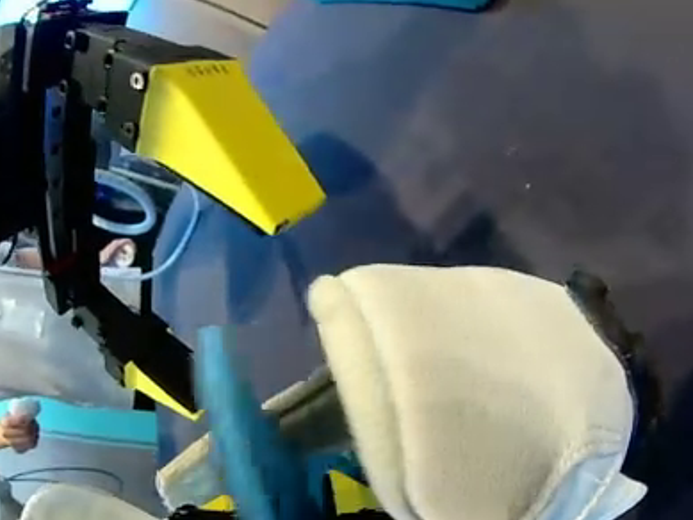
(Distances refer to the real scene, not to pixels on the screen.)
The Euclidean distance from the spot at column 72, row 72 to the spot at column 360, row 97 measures 0.25 m.
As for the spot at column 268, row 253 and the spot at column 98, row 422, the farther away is the spot at column 98, row 422.
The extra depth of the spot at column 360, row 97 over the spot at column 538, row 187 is 0.14 m.
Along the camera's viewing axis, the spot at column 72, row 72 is 0.07 m out.
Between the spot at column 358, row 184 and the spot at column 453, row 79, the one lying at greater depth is the spot at column 358, row 184.
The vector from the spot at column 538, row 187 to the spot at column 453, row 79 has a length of 0.11 m.
